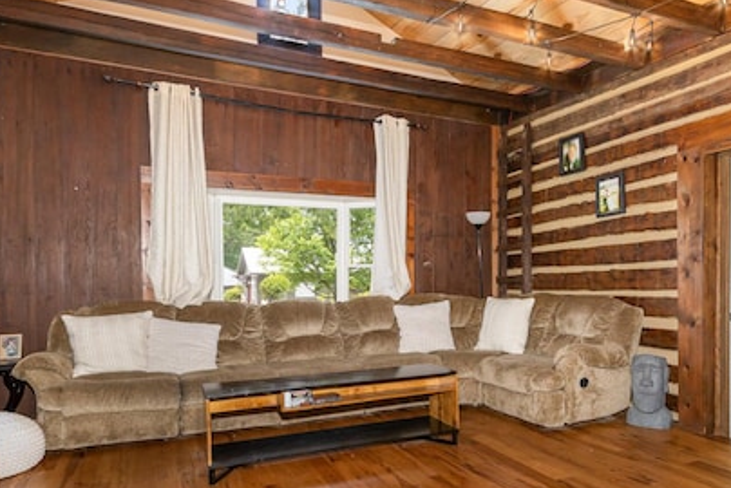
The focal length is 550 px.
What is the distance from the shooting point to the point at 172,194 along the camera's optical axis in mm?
4697

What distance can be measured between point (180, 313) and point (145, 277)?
53 cm

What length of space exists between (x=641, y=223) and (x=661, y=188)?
316 millimetres

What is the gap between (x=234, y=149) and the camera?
16.6ft

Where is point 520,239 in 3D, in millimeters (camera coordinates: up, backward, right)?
(40, -5693, 1654)

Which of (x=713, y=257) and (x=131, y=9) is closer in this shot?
(x=713, y=257)

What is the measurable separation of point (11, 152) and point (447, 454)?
12.8 ft

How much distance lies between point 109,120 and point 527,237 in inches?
154

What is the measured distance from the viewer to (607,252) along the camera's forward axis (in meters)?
4.56

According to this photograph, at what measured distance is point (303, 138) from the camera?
5287mm

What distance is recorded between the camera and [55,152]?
15.1 ft

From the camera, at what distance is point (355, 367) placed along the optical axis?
4.17m

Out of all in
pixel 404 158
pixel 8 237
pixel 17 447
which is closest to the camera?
pixel 17 447

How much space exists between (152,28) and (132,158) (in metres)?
1.04

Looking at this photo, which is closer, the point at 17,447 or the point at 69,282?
the point at 17,447

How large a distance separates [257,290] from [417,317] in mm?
1472

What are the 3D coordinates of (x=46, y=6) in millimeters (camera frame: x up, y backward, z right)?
(1588, -4107, -2131)

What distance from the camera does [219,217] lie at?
509cm

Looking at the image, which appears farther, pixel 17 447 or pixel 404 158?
pixel 404 158

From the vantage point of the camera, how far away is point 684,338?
12.2 ft

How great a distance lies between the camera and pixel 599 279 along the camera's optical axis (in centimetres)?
463

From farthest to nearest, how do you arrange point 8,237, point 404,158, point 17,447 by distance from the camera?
point 404,158 → point 8,237 → point 17,447

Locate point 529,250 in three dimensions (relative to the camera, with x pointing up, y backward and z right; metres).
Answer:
(-0.07, -5.53, 1.71)
